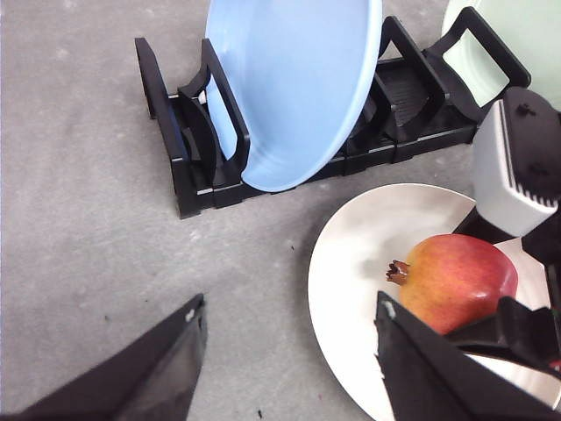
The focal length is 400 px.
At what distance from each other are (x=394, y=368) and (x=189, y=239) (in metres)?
0.241

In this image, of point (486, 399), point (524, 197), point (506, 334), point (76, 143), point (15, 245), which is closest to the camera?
point (486, 399)

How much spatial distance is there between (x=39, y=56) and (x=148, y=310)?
277 mm

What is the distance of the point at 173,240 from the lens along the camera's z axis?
0.318 m

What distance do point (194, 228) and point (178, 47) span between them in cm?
21.1

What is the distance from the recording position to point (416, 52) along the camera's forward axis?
1.159 feet

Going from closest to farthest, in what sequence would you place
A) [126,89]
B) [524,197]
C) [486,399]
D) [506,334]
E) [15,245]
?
[486,399], [524,197], [506,334], [15,245], [126,89]

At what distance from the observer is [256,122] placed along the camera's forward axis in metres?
0.345

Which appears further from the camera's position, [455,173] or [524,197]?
[455,173]

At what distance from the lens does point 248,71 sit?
34.9 centimetres

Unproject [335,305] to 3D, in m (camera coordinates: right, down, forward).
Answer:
(0.033, 0.073, 0.304)

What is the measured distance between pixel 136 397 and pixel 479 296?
0.198 m

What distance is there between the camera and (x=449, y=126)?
0.396 meters

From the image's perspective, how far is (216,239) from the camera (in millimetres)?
324

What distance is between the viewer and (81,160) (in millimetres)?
337

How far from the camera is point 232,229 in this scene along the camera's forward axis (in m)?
0.331

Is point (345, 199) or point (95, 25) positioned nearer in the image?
point (345, 199)

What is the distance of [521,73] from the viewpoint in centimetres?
36.7

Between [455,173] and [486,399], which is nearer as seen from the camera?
[486,399]

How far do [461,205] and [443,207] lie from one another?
15 millimetres

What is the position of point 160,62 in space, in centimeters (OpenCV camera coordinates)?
(-13.3, -14.9, 40.6)

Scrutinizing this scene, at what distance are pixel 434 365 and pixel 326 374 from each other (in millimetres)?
222

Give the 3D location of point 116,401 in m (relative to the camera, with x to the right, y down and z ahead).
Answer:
(-0.031, 0.034, 0.071)
